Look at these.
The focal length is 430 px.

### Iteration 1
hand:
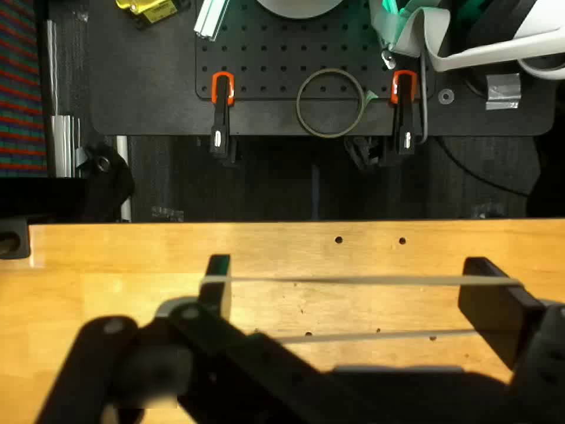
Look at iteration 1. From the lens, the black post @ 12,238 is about 0.566 m away.

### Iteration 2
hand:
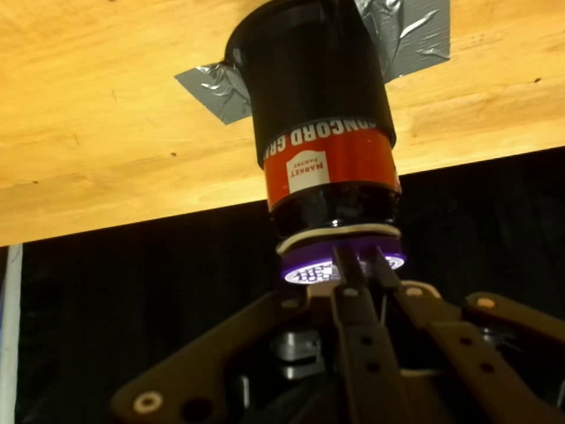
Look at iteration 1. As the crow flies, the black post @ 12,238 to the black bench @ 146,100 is 0.259 m.
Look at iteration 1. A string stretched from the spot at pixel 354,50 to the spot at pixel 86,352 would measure 0.530 m.
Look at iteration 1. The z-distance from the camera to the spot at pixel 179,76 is 0.570 m.
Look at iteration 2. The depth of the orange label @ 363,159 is 0.212 m.
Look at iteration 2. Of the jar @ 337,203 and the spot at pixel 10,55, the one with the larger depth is the spot at pixel 10,55.
